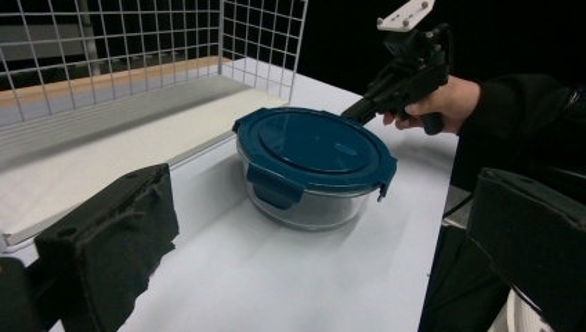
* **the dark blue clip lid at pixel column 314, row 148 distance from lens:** 27.1 cm
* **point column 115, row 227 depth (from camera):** 6.2 cm
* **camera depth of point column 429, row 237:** 30.3 cm
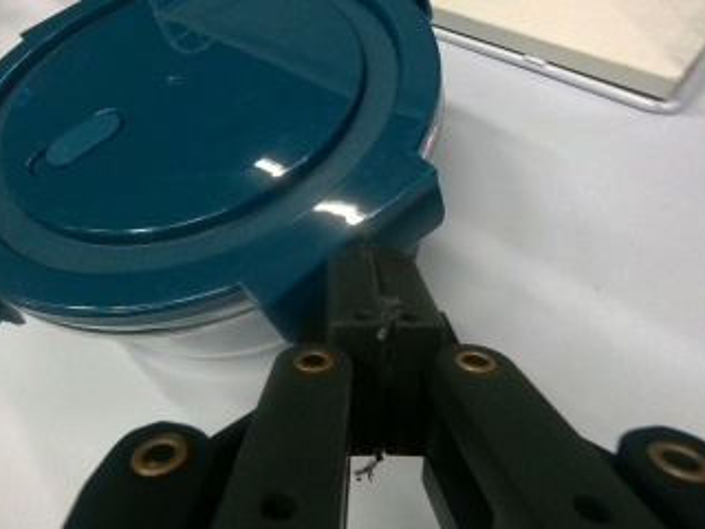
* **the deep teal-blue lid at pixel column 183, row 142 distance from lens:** 11.0 cm
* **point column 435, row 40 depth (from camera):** 12.2 cm
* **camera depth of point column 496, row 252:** 17.5 cm
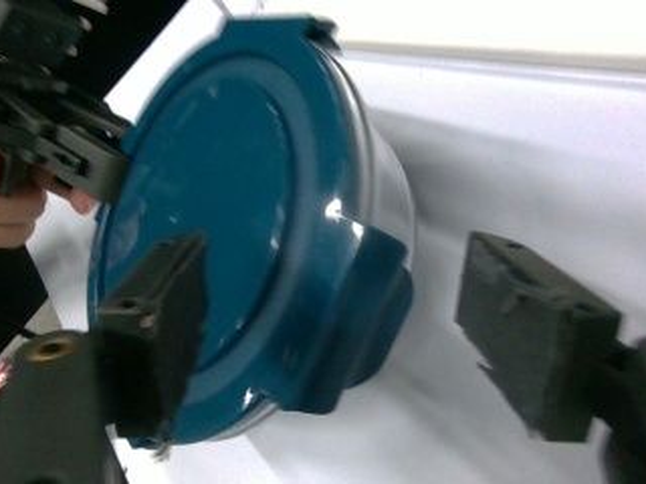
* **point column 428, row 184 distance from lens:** 20.8 cm
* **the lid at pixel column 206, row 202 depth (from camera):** 14.8 cm
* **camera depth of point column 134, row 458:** 21.3 cm
